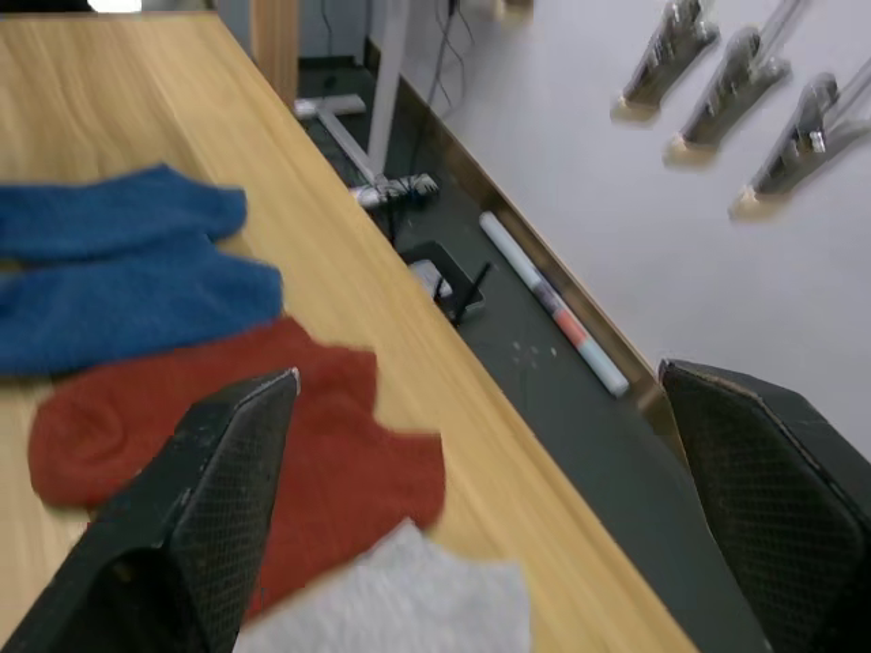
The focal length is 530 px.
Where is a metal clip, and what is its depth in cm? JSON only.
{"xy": [749, 74], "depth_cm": 21.2}
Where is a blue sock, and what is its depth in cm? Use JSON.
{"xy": [177, 293], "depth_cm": 34.1}
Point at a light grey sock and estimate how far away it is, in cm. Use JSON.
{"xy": [410, 597], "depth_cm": 25.7}
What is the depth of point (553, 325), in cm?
128.5
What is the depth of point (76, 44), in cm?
54.2
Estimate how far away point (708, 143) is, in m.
0.247
